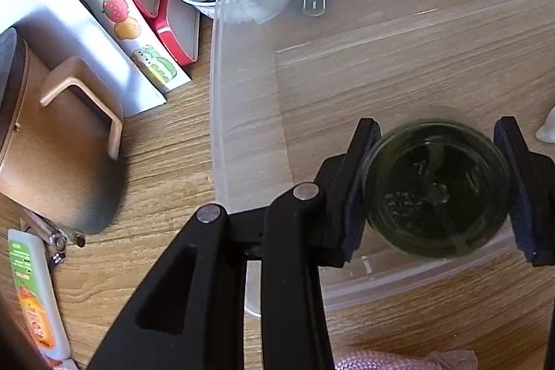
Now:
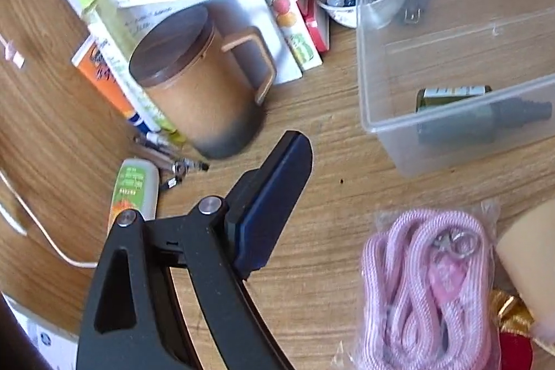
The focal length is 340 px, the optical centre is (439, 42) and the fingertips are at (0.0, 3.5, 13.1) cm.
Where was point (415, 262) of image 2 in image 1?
out of view
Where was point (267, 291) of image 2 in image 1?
out of view
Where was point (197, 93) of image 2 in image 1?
[28, 178]
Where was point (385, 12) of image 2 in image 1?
[272, 2]
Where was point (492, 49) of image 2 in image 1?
[434, 64]
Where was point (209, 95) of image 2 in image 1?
[44, 176]
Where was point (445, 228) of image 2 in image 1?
out of view
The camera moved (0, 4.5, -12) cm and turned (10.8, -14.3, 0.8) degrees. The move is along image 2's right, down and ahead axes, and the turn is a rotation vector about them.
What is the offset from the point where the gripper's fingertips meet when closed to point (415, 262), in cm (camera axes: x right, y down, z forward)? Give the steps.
Same point in image 1: out of view, so can't triangulate
Estimated depth: about 16.0 cm
Right of the camera: about -1.3 cm
Down from the camera: about 12.3 cm
Offset = (right, down, depth) - fingertips = (-1.3, 12.3, 16.0) - (0.0, 3.5, 13.1) = (-1.3, 8.8, 2.9) cm
If I closed now, would that point be between the fingertips? no
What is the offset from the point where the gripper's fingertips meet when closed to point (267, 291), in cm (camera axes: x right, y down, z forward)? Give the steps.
Same point in image 1: out of view, so can't triangulate
Estimated depth: about 16.4 cm
Right of the camera: about -11.9 cm
Down from the camera: about 17.2 cm
Offset = (right, down, depth) - fingertips = (-11.9, 17.2, 16.4) - (0.0, 3.5, 13.1) = (-11.9, 13.7, 3.3) cm
If I closed now, would that point be between the fingertips? no
